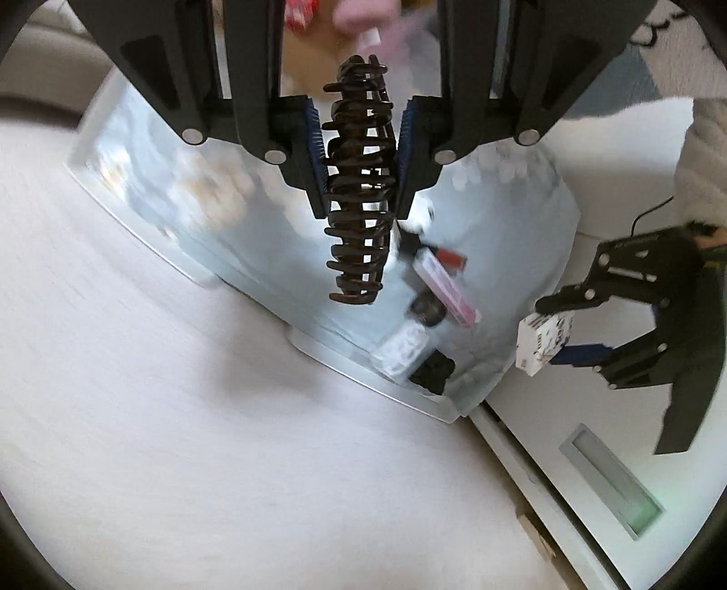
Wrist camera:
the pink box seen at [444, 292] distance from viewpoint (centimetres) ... 32
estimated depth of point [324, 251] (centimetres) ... 30
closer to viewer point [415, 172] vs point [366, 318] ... point [415, 172]
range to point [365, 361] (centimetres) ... 35
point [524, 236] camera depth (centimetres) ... 34
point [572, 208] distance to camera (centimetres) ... 34
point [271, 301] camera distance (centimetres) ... 31
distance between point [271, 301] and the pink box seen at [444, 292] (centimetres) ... 20
